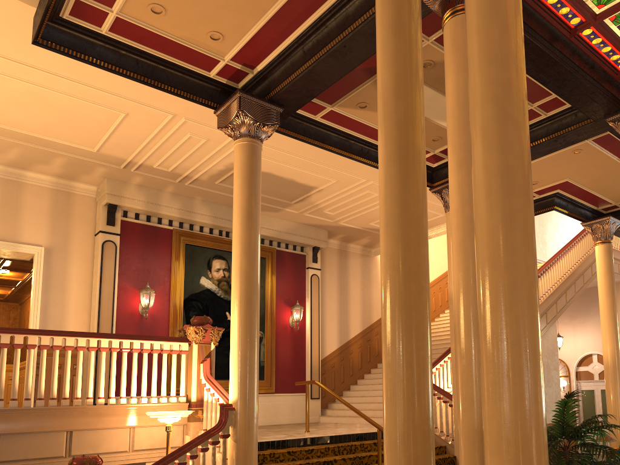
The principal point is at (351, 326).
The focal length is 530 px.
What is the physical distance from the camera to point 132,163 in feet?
30.6

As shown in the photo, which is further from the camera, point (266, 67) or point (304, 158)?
point (304, 158)

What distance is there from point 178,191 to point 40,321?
354 cm

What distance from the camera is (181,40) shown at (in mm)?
5986

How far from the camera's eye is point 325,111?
753 cm

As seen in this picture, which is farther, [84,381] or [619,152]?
[84,381]

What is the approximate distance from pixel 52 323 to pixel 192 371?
13.5 ft

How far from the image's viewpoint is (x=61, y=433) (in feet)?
20.1

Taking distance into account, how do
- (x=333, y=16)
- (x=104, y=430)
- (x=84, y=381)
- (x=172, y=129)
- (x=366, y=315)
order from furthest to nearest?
(x=366, y=315) → (x=84, y=381) → (x=172, y=129) → (x=104, y=430) → (x=333, y=16)

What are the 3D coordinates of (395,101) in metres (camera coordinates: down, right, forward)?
(-1.62, 0.30, 3.78)

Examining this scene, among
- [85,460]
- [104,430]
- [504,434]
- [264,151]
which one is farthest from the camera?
[264,151]

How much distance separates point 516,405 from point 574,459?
3.06 ft

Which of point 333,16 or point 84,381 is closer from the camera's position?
point 333,16

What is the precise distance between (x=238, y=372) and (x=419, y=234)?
11.0 feet

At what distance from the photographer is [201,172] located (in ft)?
31.9

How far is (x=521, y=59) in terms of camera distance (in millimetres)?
3184

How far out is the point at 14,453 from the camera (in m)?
5.81

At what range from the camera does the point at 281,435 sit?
850 cm

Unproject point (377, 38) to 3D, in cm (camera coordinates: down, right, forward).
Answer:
(-218, 17, 398)

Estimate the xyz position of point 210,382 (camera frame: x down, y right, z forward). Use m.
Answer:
(0.75, -1.86, 6.99)

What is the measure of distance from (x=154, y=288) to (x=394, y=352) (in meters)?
8.32

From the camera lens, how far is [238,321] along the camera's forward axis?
250 inches

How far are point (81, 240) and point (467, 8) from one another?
29.4ft
